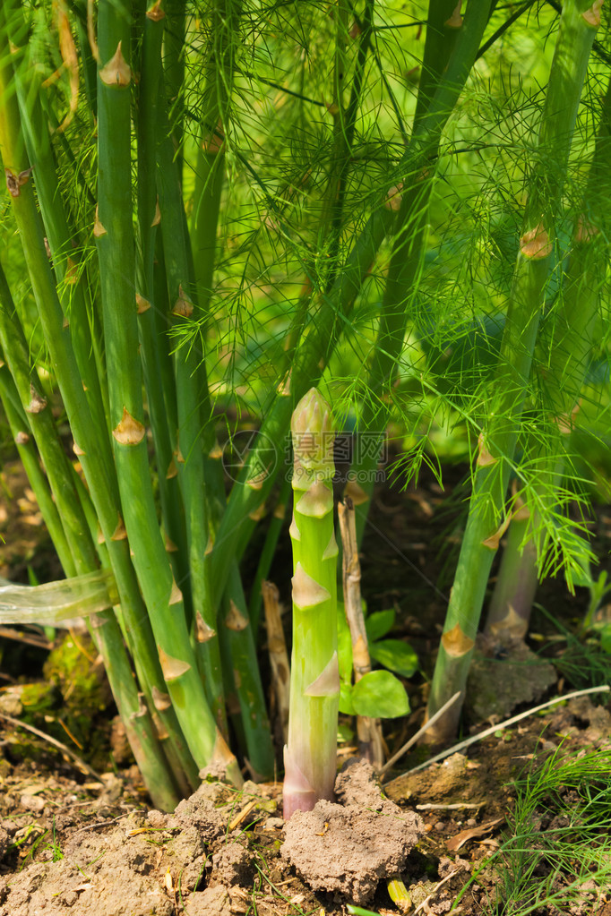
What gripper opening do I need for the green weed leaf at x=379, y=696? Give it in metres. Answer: 0.023
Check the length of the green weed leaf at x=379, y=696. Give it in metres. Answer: 0.034
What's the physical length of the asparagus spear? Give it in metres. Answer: 0.180
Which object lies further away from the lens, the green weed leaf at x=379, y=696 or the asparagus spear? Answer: green weed leaf
